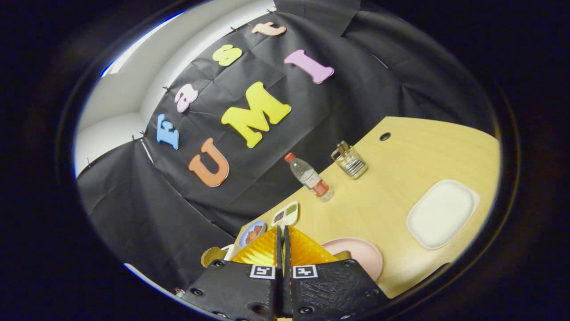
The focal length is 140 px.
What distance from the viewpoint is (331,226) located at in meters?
0.362

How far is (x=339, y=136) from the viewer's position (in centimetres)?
79.1

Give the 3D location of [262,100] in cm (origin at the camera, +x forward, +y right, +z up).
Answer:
(75.9, -15.3, 41.2)

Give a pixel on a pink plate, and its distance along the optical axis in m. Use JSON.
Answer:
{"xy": [363, 254], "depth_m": 0.195}

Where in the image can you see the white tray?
(442, 212)

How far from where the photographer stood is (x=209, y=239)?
78.2 centimetres

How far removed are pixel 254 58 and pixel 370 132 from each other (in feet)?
2.970

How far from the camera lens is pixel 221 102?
2.483 ft

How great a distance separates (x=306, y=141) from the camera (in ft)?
2.653

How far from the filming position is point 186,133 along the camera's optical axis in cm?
81.1

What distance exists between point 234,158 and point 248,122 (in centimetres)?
27.2

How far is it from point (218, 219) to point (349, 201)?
95.1cm

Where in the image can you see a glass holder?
[349, 160]

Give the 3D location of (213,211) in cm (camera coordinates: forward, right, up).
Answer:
(89.9, -55.8, -42.1)

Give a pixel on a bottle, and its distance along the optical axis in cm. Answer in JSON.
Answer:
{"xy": [310, 177], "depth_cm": 46.1}

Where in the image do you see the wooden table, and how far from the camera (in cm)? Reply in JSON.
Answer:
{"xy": [391, 146], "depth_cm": 44.5}

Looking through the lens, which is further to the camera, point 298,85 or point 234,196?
point 234,196

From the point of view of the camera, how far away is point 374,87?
0.647 meters

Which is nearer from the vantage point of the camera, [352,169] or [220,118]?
[352,169]

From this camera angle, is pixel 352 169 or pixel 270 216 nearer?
pixel 352 169

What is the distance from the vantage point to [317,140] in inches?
31.65

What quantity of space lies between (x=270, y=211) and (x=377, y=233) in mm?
674
